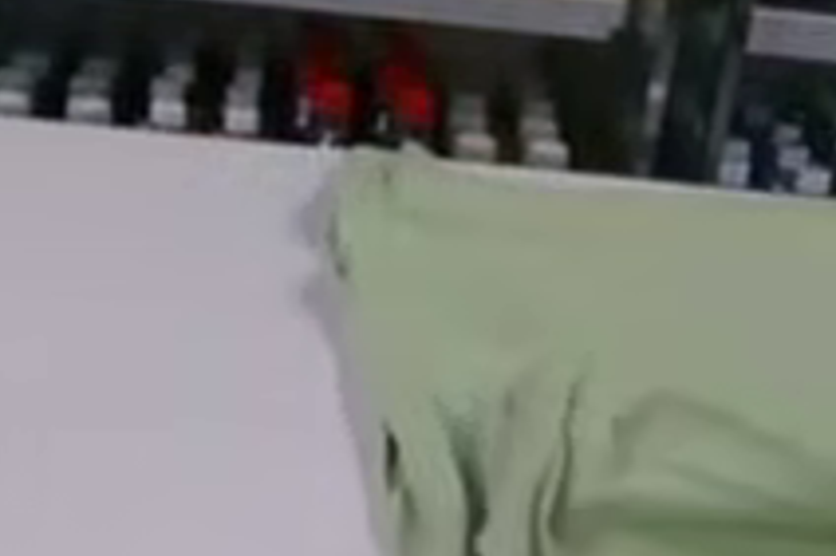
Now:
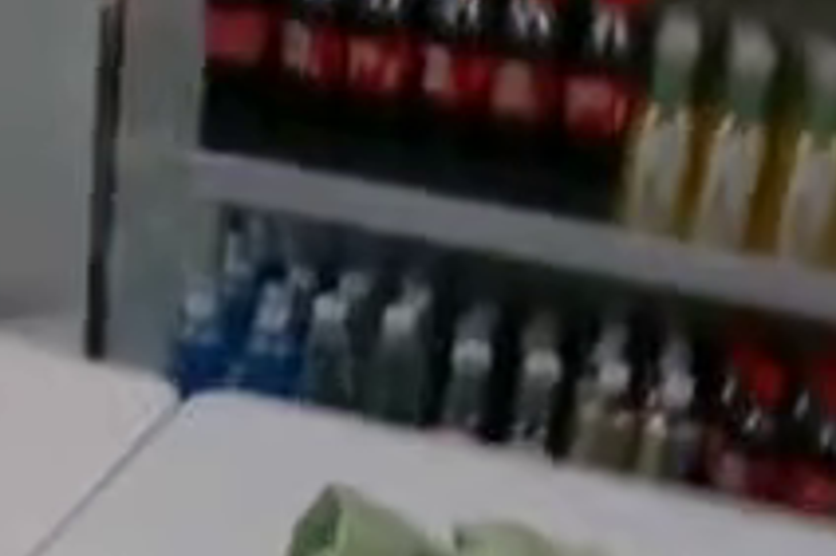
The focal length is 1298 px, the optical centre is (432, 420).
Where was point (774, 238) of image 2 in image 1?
out of view
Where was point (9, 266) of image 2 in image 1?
out of view
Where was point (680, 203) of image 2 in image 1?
out of view
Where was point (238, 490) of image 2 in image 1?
out of view
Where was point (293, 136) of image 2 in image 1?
out of view
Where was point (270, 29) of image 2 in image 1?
out of view
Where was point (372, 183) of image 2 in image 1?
out of view
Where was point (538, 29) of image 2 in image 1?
out of view
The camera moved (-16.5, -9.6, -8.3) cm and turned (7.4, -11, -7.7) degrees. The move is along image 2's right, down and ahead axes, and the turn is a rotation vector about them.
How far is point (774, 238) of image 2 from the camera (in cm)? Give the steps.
In image 1: out of view, so can't triangulate
Estimated depth ~ 125.9 cm
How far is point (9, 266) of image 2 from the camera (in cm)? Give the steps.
In image 1: out of view, so can't triangulate
Estimated depth ~ 211.8 cm
